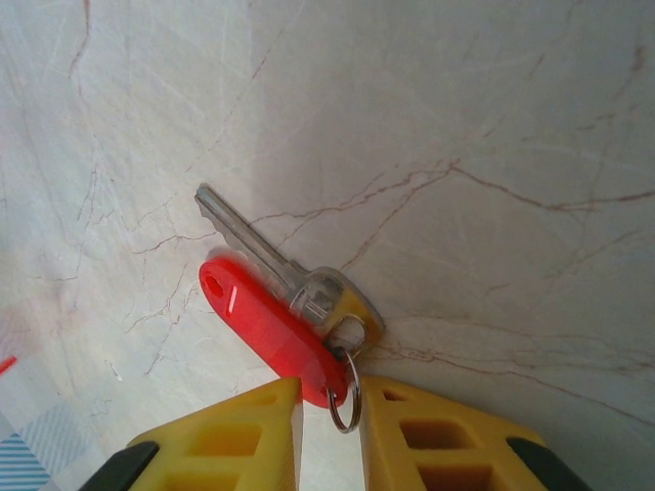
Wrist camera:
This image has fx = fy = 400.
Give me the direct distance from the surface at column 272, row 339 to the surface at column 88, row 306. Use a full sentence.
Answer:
As the crow flies, the surface at column 272, row 339 to the surface at column 88, row 306 is 11.8 centimetres.
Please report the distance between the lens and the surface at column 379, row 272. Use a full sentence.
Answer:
Seen from the camera, the surface at column 379, row 272 lies at a depth of 7.5 centimetres.
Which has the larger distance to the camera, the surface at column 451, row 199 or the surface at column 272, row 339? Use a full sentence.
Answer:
Between the surface at column 451, row 199 and the surface at column 272, row 339, the object deeper in the scene is the surface at column 272, row 339.
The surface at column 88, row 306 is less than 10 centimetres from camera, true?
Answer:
No.
